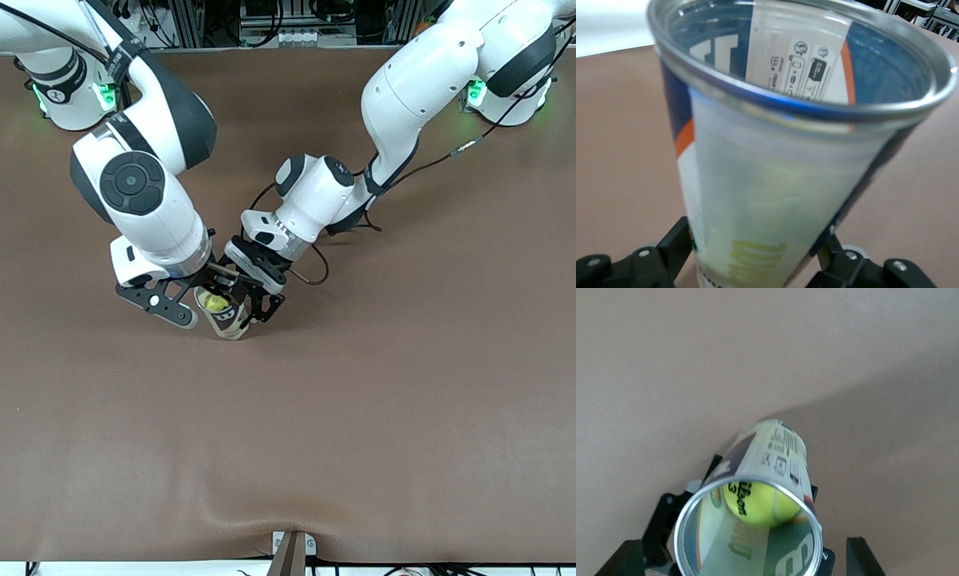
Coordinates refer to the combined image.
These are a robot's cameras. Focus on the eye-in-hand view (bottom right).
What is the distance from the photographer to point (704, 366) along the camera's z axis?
0.364 meters

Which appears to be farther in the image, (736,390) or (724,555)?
(736,390)

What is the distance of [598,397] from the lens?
37.7cm

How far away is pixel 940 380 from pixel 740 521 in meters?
0.251

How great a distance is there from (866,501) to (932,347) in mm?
177

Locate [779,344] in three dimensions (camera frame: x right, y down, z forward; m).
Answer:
(0.013, -0.091, 0.356)

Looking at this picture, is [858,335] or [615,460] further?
[615,460]

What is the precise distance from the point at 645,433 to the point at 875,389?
0.253m

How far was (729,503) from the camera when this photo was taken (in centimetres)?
25.5

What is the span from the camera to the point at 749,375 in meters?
0.363

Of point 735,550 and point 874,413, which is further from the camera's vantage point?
point 874,413

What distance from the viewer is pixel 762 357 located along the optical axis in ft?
1.178

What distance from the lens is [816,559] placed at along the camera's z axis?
17.8cm

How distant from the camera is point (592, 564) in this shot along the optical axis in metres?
0.416

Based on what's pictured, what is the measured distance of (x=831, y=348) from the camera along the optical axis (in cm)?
35.3

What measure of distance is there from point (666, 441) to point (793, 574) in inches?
9.23

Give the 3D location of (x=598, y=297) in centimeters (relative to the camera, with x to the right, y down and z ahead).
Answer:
(-17.9, -14.2, 35.7)
